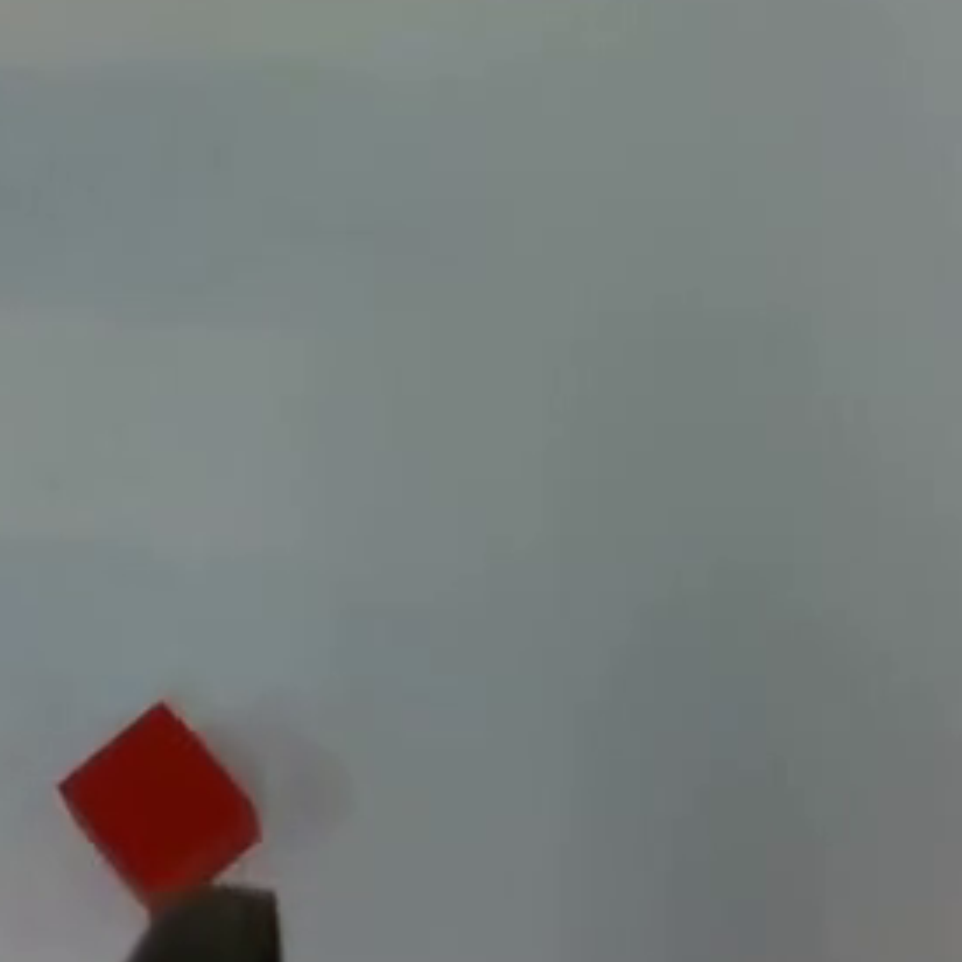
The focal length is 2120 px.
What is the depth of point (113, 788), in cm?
43.7
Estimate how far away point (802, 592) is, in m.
0.477
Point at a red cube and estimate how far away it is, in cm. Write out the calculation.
Position in the image: (159, 795)
Edges: (105, 855), (222, 761)
Size in the image = sqrt((222 - 105)**2 + (855 - 761)**2) = 150 px
True size ~ 3.0 cm
Distance from the camera = focal length * true size / size in the image = 2120 * 3.0 / 150 = 42.4 cm
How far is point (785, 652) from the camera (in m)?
0.471
